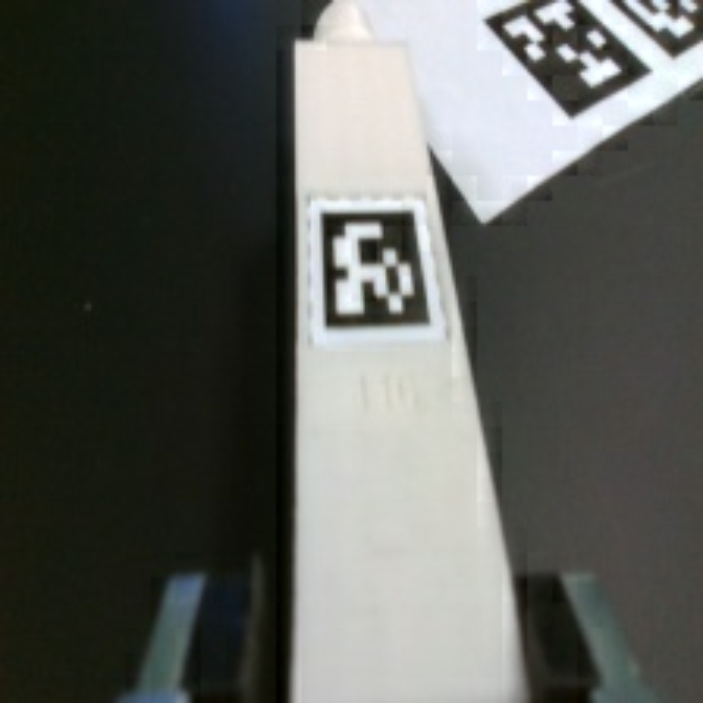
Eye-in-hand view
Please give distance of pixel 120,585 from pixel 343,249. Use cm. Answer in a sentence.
The 3D distance between pixel 120,585 and pixel 343,249 comes to 6.0 centimeters.
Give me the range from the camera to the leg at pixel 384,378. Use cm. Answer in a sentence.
Measured from the camera, the leg at pixel 384,378 is 8.6 centimeters away.
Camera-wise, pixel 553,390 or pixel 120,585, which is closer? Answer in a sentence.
Between pixel 553,390 and pixel 120,585, the one closer to the camera is pixel 120,585.
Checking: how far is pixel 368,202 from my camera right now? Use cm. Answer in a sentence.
Seen from the camera, pixel 368,202 lies at a depth of 10.6 centimeters.
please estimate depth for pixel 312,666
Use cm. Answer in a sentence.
The range from the camera to pixel 312,666 is 6.6 centimeters.
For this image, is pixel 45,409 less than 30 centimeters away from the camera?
Yes.
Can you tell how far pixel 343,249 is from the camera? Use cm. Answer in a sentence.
Seen from the camera, pixel 343,249 lies at a depth of 10.0 centimeters.
